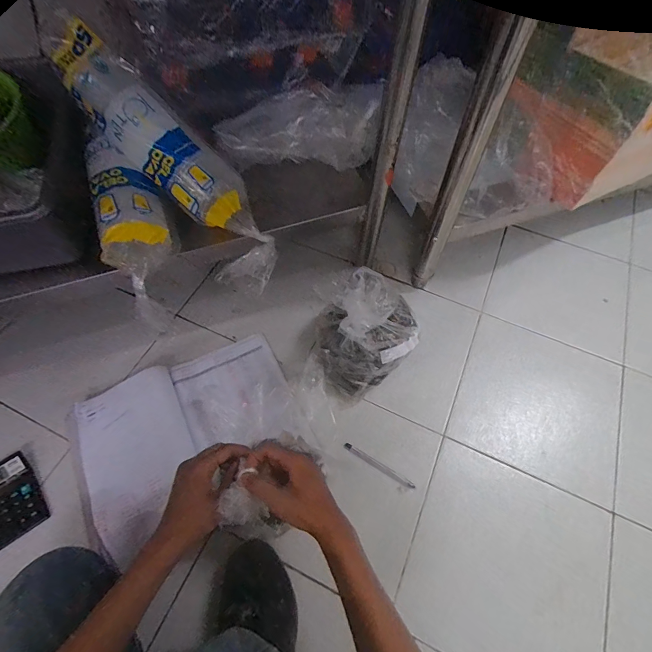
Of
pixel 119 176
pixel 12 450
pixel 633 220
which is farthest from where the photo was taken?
pixel 633 220

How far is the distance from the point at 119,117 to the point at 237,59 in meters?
0.22

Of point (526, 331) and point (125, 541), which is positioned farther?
point (526, 331)

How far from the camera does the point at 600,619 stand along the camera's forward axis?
54.2 cm

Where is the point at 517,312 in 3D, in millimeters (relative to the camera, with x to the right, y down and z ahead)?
(428, -31, 809)

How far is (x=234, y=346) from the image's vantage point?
2.439 feet

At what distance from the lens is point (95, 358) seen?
0.72 m

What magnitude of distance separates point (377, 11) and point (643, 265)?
0.83 m

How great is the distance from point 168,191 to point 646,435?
0.96 meters

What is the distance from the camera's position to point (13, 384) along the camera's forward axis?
71.9 cm

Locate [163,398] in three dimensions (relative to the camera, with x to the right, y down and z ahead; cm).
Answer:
(-30.4, 13.6, 67.7)

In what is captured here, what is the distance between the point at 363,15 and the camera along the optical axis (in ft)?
1.95

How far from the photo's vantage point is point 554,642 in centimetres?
52.4

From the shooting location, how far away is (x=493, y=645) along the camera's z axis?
1.724 ft

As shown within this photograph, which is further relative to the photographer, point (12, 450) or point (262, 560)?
point (12, 450)

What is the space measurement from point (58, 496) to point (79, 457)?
0.06 meters

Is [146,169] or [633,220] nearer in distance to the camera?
[146,169]

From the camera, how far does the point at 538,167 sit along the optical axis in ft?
2.24

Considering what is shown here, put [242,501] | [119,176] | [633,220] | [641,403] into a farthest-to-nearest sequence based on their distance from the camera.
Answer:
[633,220] → [641,403] → [119,176] → [242,501]

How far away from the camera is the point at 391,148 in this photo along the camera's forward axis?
54.1cm

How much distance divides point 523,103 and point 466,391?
0.55 meters

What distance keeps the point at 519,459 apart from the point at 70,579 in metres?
0.71

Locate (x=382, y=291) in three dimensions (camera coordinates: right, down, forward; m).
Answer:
(0.088, -0.053, 0.564)
